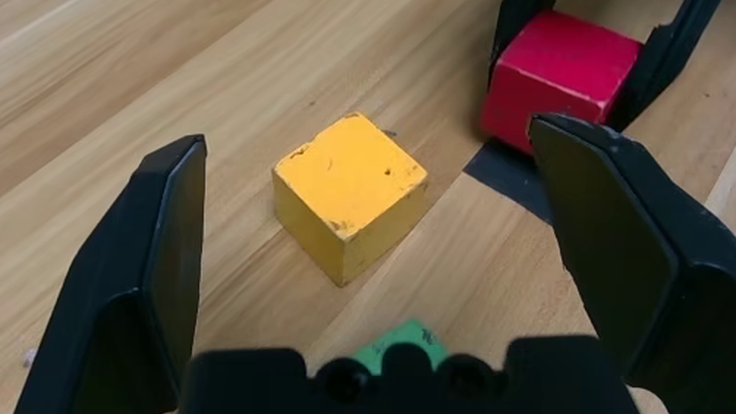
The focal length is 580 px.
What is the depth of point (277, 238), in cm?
22.6
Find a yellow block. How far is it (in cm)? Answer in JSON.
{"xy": [348, 190], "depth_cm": 19.5}
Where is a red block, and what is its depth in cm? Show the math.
Location: (566, 65)
Edge pixels: (501, 57), (609, 111)
Size in pixels = sqrt((609 - 501)^2 + (111 - 57)^2) = 121 px
Real size ≈ 4.2 cm
Distance from the camera = focal length * real size / size in pixels = 580 * 4.2 / 121 = 20.1 cm
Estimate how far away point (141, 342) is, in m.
0.081
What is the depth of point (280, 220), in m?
0.227
